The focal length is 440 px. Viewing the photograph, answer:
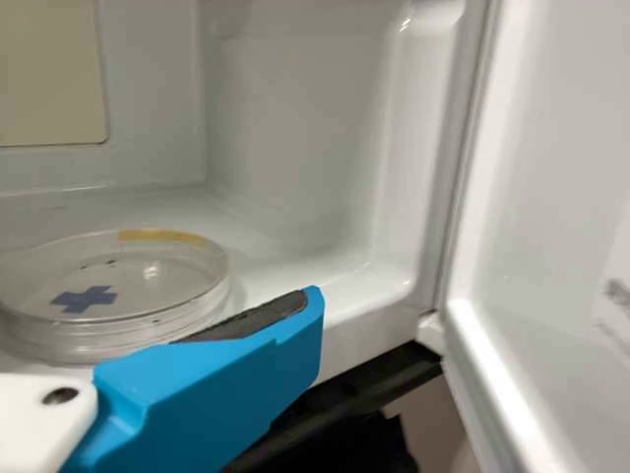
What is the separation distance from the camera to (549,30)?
0.525 feet

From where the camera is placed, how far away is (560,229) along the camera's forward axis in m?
0.151

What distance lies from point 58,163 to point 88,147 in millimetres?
22

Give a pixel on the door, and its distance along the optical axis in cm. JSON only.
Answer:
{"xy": [560, 198], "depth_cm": 15.2}

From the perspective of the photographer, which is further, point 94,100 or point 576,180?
point 94,100

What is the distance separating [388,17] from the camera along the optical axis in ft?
0.693

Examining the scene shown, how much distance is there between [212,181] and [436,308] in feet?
0.701

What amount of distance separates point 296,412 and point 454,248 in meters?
0.106

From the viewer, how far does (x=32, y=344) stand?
0.157 metres

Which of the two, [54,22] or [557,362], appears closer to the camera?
[557,362]

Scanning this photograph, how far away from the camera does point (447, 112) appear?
197 millimetres

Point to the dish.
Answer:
(112, 296)

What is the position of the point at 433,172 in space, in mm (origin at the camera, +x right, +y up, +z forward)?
(55, 29, 205)

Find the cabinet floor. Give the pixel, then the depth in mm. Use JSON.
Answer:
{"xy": [281, 270], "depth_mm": 244}

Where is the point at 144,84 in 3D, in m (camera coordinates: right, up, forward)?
(-0.123, 0.109, 0.322)

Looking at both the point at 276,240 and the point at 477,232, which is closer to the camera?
the point at 477,232

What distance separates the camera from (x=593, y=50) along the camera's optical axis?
0.138 metres

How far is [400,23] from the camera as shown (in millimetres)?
207

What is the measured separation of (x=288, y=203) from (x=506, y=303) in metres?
0.149

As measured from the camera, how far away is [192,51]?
330 millimetres
